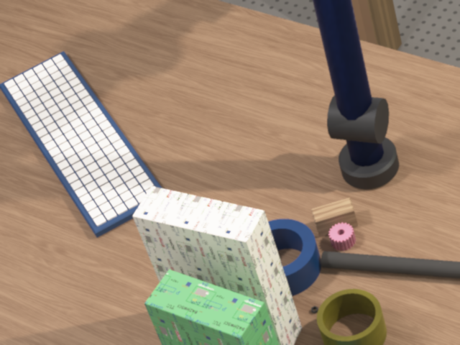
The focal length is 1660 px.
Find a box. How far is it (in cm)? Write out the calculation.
Position in the image: (218, 250)
Edges: (138, 207), (288, 286)
Size in the image = √((288 - 138)² + (286 - 207)²) = 170 px
True size ≈ 24.3 cm
Distance from the camera = focal length · true size / size in the image = 1660 · 24.3 / 170 = 237.3 cm
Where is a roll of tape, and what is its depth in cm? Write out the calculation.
Position in the image: (351, 306)
Edges: (317, 316), (383, 316)
Size in the image = 383 - 317 = 66 px
True size ≈ 9.5 cm
Distance from the camera = focal length · true size / size in the image = 1660 · 9.5 / 66 = 238.9 cm
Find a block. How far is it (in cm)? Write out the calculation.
Position in the image: (333, 215)
Edges: (315, 223), (354, 211)
Size in the image = √((354 - 315)² + (223 - 211)²) = 41 px
True size ≈ 6.1 cm
Distance from the camera = focal length · true size / size in the image = 1660 · 6.1 / 41 = 247.0 cm
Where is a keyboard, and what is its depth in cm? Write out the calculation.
Position in the image: (80, 142)
Edges: (48, 163), (113, 120)
Size in the image = √((113 - 48)² + (163 - 120)²) = 78 px
True size ≈ 13.1 cm
Distance from the camera = focal length · true size / size in the image = 1660 · 13.1 / 78 = 278.8 cm
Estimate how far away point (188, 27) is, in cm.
291.0
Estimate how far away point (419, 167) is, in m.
2.562
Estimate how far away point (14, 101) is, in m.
2.860
